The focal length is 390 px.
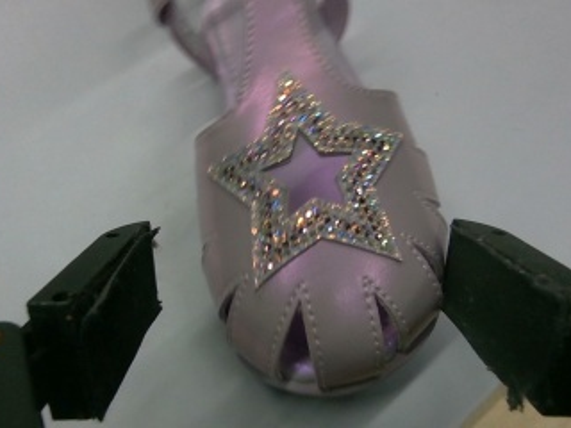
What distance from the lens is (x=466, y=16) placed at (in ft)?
0.607

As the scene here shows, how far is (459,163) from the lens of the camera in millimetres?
148

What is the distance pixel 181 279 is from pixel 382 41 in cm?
13.9

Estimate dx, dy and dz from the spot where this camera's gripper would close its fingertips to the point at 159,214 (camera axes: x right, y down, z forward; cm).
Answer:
(-5.2, -0.7, 3.1)

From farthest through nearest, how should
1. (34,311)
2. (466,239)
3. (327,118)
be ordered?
(327,118) > (466,239) > (34,311)

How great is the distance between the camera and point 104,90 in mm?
178

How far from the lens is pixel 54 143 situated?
16.5cm

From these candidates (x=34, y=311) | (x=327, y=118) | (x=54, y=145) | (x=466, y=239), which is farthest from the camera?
(x=54, y=145)

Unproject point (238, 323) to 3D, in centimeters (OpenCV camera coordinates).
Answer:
(-1.2, 2.9, 10.0)

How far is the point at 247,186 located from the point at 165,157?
66mm

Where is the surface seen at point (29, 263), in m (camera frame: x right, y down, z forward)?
(-0.094, 0.018, 0.138)

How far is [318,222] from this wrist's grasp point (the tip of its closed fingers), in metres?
0.015

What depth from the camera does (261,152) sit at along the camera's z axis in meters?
0.109

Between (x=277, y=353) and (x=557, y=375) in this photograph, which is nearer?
(x=557, y=375)

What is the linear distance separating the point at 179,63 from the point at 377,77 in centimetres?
9.2

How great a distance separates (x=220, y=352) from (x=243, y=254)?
0.039m

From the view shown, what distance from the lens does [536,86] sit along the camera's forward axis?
0.163 m

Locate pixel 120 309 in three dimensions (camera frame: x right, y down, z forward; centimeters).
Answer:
(-3.3, 1.9, 7.6)

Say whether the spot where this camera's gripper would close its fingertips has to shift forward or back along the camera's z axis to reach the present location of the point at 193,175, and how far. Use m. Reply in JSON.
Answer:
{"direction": "forward", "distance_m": 0.038}

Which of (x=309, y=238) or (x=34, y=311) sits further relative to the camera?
(x=309, y=238)

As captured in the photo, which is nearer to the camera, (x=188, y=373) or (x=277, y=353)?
(x=277, y=353)

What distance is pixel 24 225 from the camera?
0.478 feet

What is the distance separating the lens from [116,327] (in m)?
0.075

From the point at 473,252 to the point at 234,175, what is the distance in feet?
0.205

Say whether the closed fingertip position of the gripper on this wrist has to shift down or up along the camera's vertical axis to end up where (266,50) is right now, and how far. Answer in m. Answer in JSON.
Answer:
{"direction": "up", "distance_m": 0.058}

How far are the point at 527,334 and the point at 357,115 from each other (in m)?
0.068

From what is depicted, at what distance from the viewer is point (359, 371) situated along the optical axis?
0.312ft
